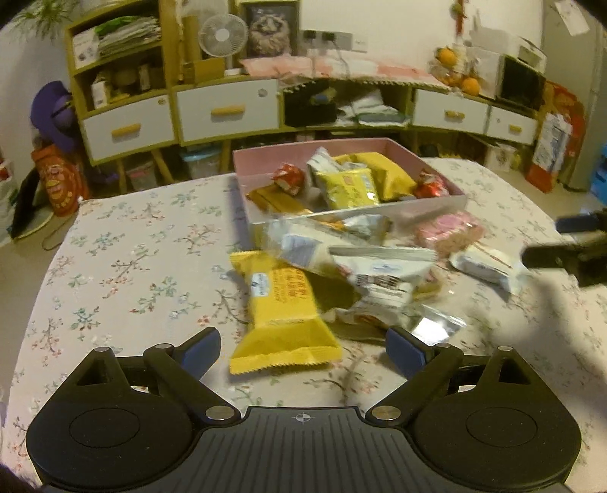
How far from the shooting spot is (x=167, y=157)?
1.003 m

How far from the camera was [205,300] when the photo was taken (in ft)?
0.789

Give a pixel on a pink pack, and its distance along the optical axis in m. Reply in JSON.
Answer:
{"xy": [450, 228], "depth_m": 0.265}

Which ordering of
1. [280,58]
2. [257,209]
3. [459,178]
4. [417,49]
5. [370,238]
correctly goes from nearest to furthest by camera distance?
[370,238], [257,209], [459,178], [280,58], [417,49]

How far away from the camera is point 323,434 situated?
5.4 centimetres

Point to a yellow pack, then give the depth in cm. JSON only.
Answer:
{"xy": [283, 315], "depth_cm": 18.3}

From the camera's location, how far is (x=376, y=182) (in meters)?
0.335

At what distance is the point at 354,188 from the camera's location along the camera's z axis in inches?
11.74

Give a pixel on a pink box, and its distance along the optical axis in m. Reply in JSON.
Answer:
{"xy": [379, 142], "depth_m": 0.429}

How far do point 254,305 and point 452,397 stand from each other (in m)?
0.147

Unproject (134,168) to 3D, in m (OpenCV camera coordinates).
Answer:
(-0.698, -0.384, 0.966)

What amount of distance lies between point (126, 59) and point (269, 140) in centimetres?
72.2

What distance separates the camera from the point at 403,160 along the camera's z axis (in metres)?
0.403

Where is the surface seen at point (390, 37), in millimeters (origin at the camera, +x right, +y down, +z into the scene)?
(422, -1103, 1020)

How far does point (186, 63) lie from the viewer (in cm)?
75.9

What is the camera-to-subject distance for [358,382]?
7.31 inches

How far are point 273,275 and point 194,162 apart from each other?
1.002 meters

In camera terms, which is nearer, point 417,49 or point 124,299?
point 124,299

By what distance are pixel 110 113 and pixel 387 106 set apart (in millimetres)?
1111

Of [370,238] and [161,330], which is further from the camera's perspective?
[370,238]
